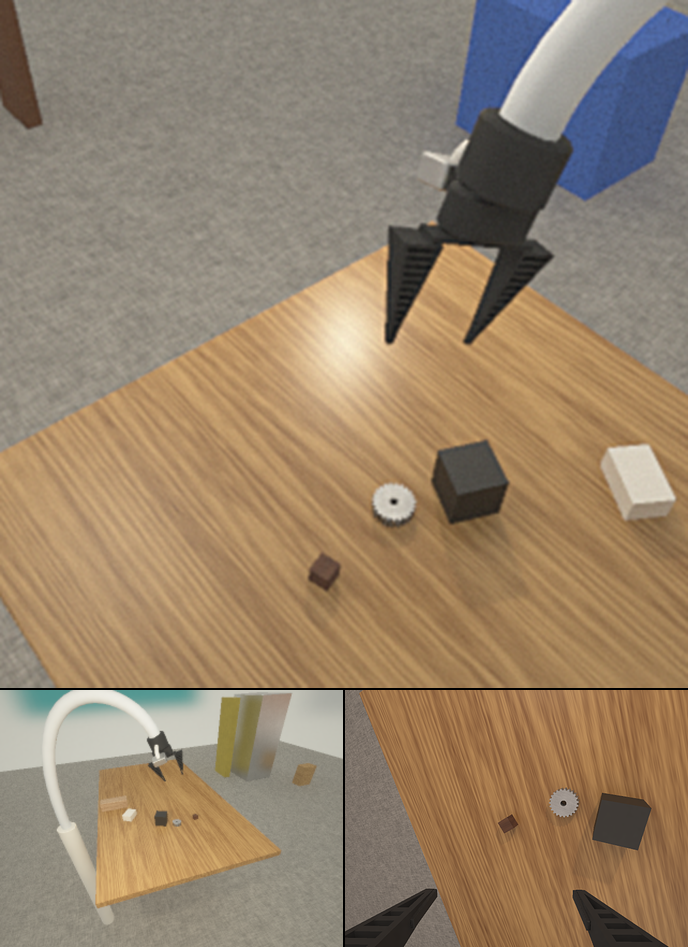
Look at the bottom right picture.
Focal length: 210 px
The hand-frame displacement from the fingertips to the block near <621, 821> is 0.134 m right, 0.010 m up and 0.157 m forward.
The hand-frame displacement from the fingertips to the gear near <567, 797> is 0.078 m right, 0.033 m up and 0.218 m forward.
